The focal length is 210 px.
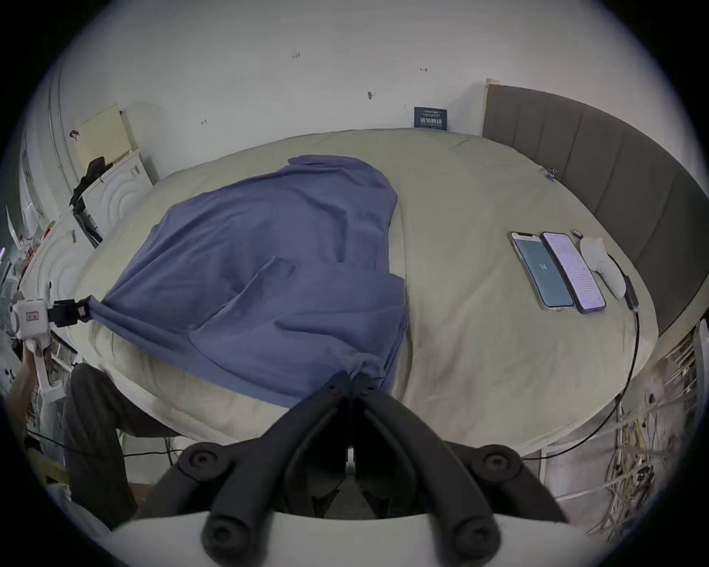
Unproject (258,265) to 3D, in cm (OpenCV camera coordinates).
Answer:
(-12.8, -2.5, 26.0)

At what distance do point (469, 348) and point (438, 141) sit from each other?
0.736 meters

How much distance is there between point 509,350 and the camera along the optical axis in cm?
16.9

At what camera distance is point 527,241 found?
255mm

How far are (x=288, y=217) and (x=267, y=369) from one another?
0.240m

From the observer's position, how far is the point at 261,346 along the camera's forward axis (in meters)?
0.184

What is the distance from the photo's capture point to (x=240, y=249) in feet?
0.913

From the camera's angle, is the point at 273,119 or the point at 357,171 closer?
the point at 357,171

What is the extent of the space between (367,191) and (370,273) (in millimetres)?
184

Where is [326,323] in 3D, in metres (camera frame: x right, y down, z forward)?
(-0.027, 0.038, 0.197)

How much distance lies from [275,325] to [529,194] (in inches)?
21.39

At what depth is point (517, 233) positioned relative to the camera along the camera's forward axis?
268 millimetres

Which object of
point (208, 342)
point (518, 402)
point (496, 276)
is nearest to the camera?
point (518, 402)

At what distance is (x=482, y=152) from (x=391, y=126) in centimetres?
57.7

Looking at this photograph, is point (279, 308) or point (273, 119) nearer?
point (279, 308)

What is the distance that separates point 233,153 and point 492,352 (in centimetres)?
144.1

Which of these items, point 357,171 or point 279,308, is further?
point 357,171

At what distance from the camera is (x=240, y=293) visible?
222 mm

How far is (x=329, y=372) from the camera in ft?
0.553

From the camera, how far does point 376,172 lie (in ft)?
1.193

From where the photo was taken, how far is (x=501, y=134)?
0.587m

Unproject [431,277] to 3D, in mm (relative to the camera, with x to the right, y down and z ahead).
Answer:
(89, -8, 232)

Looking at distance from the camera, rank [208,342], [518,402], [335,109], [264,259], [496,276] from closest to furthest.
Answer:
[518,402]
[208,342]
[496,276]
[264,259]
[335,109]
